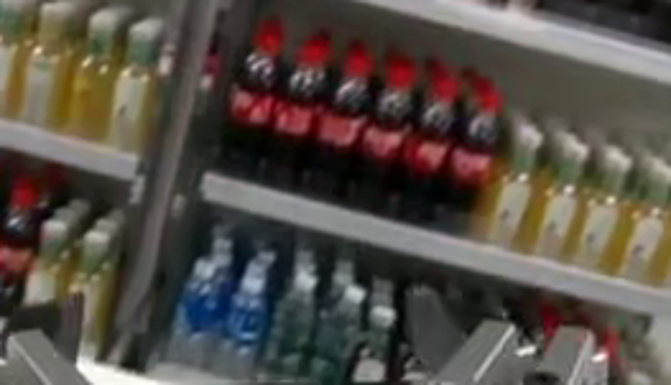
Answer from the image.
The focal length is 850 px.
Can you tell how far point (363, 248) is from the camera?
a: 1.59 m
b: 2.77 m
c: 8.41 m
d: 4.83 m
a
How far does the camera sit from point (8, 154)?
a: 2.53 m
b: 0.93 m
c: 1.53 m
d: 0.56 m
c
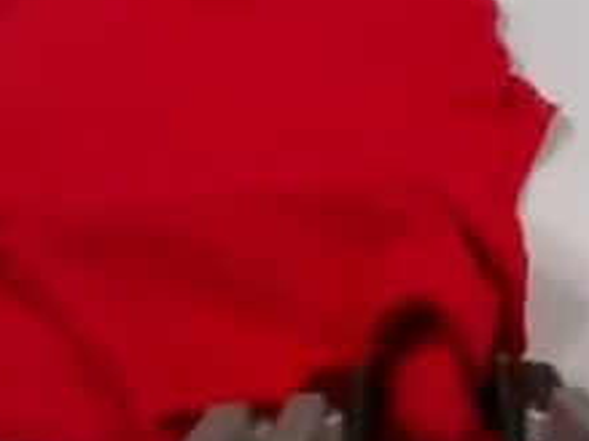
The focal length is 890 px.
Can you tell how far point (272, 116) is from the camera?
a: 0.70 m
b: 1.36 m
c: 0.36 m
c
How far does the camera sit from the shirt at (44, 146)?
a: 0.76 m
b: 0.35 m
b
